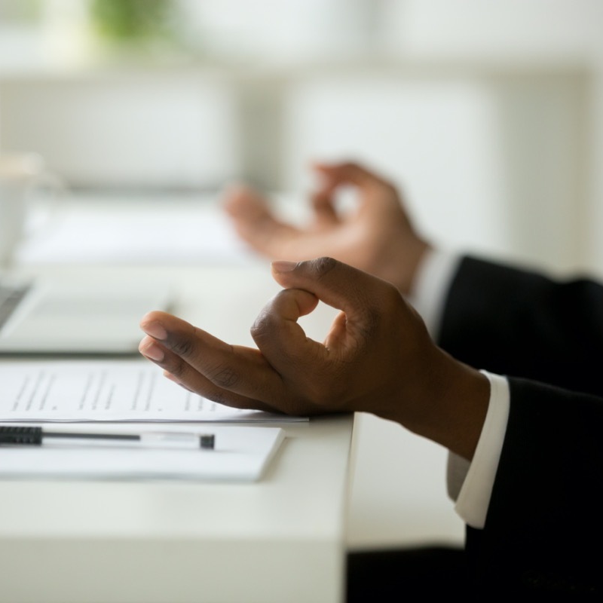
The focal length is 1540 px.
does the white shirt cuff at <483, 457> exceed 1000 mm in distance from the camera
nope
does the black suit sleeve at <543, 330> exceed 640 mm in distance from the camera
yep
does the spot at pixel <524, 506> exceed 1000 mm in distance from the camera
nope
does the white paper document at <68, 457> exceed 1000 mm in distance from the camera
nope
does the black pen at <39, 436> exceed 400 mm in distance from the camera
yep
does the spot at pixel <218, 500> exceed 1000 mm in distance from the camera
nope
